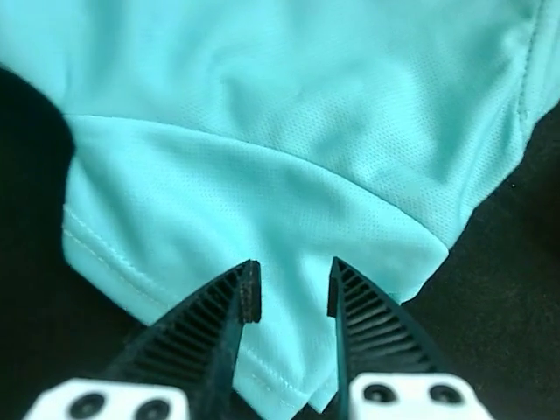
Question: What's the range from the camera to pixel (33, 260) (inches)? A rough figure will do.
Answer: ~6 inches

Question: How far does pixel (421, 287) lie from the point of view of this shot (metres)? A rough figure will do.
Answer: ~0.15 metres

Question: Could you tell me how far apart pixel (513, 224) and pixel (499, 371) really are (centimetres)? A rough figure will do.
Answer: ~6 centimetres

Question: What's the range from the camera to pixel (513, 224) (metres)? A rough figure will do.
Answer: ~0.17 metres

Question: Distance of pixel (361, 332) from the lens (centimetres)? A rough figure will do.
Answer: ~9 centimetres

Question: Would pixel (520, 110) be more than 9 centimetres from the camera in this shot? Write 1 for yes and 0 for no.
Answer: 1

